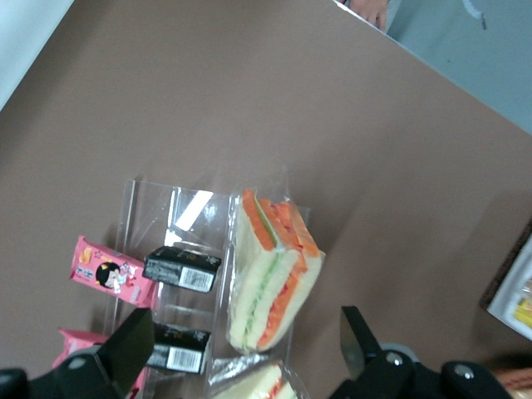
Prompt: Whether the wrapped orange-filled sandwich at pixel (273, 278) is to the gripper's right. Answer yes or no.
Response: yes

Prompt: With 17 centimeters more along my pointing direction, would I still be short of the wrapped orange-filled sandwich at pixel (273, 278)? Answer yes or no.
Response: no

